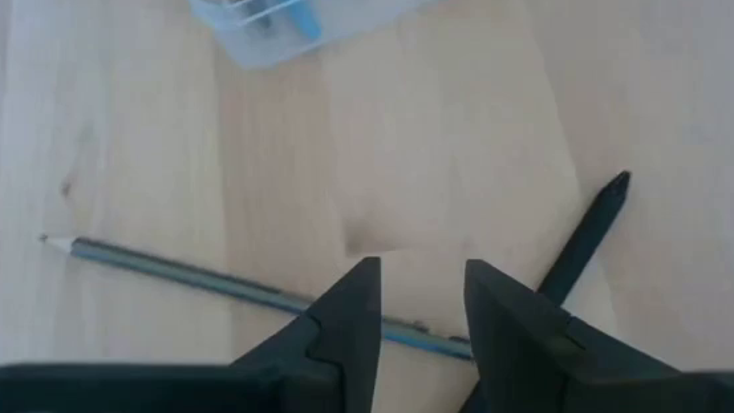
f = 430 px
In the actual world, the spot at pixel (410,201) is how far from the spot at pixel (528,393), in inches?
4.2 in
From this vantage point, how far off is the spot at pixel (528,393), in inches?
2.7 in
Can you tell how far the spot at pixel (497,117) is from the camera, in inches?
7.0 in
Report the point-to-point distance between the spot at pixel (187,112) and the spot at pixel (536,217). Report lengths in inches.
5.9 in
the camera and the spot at pixel (410,201) less than 10 in apart? Answer yes or no.
yes
Distance between the spot at pixel (336,61) and the spot at pixel (629,182) please
Report lengths in inches.
5.2 in
Distance of the spot at pixel (629,182) from camera < 13 in? Answer yes or no.
yes
I want to know how far the spot at pixel (536,217) is from the camera. Report lengths in inches.
6.5 in
